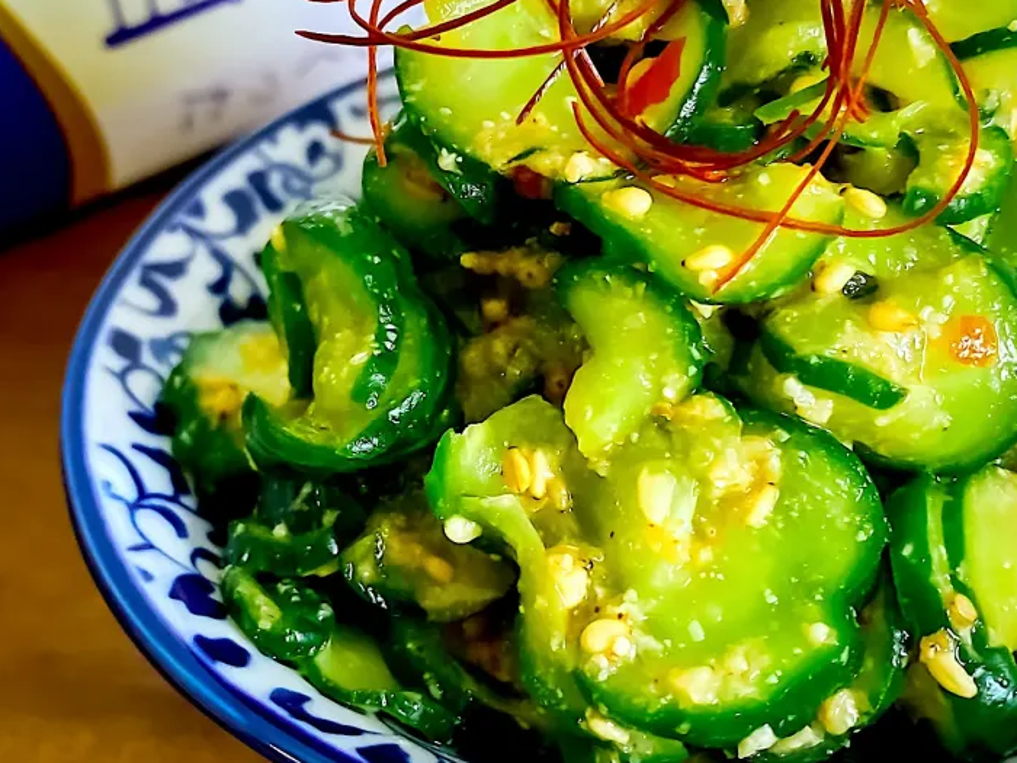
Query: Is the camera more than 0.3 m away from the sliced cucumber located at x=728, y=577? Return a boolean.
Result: False
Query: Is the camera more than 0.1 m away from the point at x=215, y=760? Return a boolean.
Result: True
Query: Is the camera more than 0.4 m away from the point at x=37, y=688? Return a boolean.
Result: False
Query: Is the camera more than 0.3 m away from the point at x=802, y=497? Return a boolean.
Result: False
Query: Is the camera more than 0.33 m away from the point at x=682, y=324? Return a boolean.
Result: False
